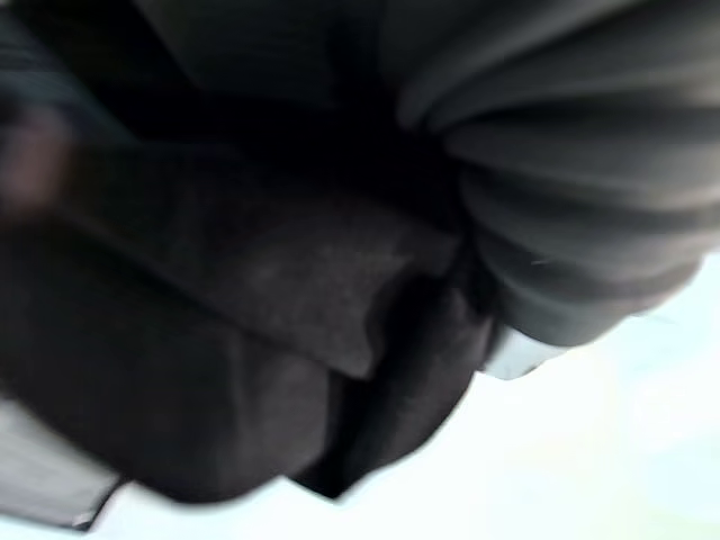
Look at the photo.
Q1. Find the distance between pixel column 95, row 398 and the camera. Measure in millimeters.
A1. The distance between the lens and pixel column 95, row 398 is 62 mm.

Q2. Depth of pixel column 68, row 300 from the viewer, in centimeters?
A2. The depth of pixel column 68, row 300 is 6.2 cm.

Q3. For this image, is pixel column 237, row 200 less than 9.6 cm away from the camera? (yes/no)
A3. Yes

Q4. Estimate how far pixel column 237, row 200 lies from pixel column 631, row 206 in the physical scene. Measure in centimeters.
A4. Going straight from pixel column 631, row 206 to pixel column 237, row 200 covers 7.3 cm.

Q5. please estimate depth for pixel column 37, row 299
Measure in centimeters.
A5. The distance from the camera to pixel column 37, row 299 is 6.1 cm.

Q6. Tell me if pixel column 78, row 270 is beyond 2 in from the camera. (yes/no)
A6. Yes

